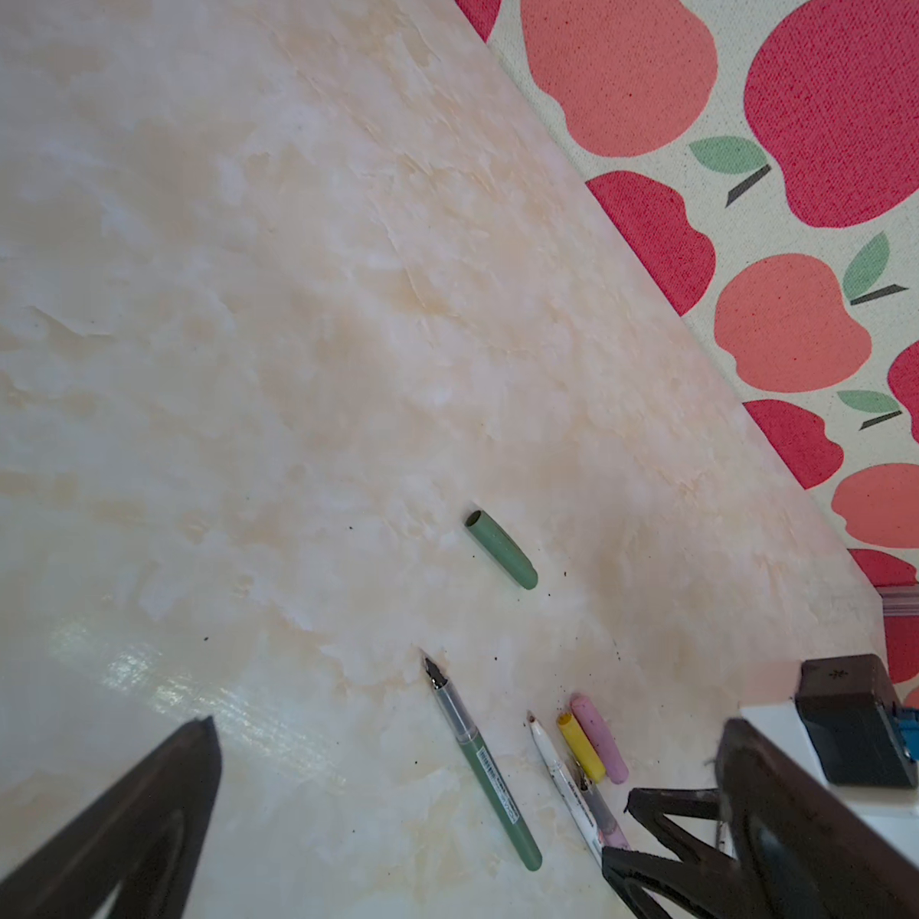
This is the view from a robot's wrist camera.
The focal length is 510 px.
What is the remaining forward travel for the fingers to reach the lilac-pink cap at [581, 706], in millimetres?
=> About 157 millimetres.
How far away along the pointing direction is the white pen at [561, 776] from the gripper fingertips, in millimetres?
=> About 125 millimetres.
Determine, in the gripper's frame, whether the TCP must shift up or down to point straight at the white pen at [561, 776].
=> Down.
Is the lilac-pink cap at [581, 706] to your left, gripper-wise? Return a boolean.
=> False
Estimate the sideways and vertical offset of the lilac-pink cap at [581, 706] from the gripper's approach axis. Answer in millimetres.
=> 74 millimetres to the right / 189 millimetres down.
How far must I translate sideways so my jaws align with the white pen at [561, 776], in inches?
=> 2 inches to the right.
